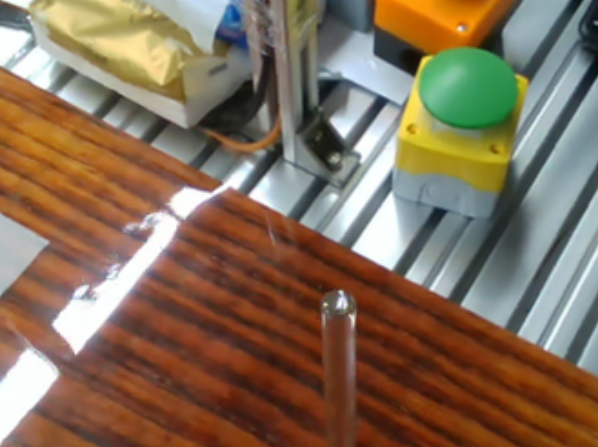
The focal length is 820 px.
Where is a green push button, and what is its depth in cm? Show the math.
Position in the image: (469, 91)
Edges: (418, 88), (517, 88)
Size in pixels = 517 − 418 = 99 px
Real size ≈ 5.8 cm
Depth = focal length × real size ÷ size in pixels = 820 × 5.8 ÷ 99 = 48.0 cm
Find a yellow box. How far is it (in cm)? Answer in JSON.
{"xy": [462, 153], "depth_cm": 49.6}
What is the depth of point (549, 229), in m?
0.549
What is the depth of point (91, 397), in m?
0.482
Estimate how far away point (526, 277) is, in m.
0.531
